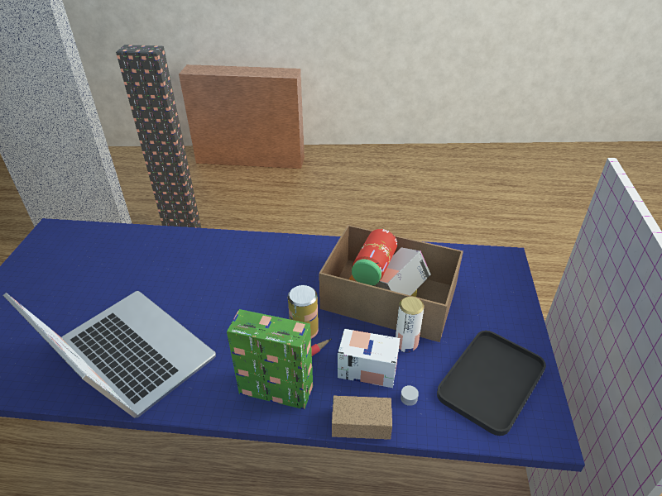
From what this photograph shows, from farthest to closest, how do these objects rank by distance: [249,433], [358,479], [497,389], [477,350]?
[358,479]
[477,350]
[497,389]
[249,433]

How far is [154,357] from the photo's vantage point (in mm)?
1162

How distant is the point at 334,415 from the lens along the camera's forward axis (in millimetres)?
1008

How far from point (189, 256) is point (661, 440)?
1.167 m

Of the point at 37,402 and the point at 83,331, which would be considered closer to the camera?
the point at 37,402

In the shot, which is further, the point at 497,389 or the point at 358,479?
the point at 358,479

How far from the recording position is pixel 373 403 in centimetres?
102.7

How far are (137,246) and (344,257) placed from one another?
594mm

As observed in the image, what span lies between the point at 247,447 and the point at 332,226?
4.276 feet

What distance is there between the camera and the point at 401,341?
116.4 centimetres

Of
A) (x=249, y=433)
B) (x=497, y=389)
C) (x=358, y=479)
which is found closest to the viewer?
(x=249, y=433)

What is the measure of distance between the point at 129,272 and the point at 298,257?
1.491 feet

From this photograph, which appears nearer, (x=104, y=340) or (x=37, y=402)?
(x=37, y=402)

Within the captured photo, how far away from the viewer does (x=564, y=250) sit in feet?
8.641

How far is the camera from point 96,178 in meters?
2.296

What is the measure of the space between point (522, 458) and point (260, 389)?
0.528 m

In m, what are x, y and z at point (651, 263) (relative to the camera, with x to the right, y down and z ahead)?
(0.646, 0.031, 1.048)

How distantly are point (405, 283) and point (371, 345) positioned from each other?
20.9 centimetres

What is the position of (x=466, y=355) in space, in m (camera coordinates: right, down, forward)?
(0.305, 0.244, 1.174)

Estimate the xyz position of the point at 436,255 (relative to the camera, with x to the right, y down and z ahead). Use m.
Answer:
(0.265, 0.020, 1.308)

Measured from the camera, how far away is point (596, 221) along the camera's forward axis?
4.343 ft

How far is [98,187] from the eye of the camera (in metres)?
2.327

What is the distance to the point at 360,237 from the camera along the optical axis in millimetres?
1363
